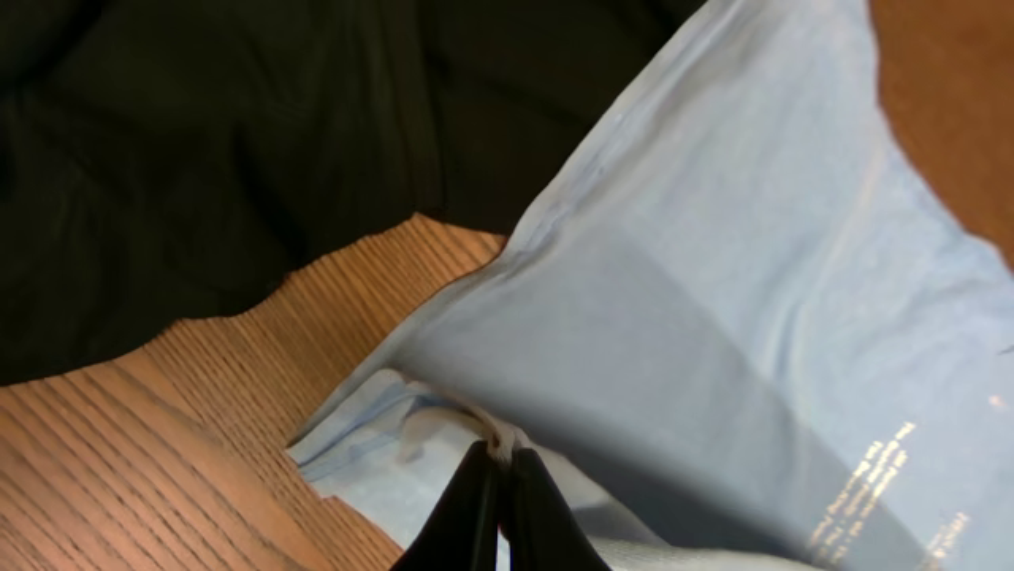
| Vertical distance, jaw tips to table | 15.4 cm |
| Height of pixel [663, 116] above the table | 2.1 cm |
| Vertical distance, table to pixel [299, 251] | 1.8 cm |
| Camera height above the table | 24.9 cm |
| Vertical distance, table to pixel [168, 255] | 3.2 cm |
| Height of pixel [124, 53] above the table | 4.2 cm |
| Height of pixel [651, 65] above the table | 2.6 cm |
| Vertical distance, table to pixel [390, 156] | 3.9 cm |
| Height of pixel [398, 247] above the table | 0.0 cm |
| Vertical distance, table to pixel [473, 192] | 2.4 cm |
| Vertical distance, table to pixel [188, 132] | 4.2 cm |
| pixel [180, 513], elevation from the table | 0.0 cm |
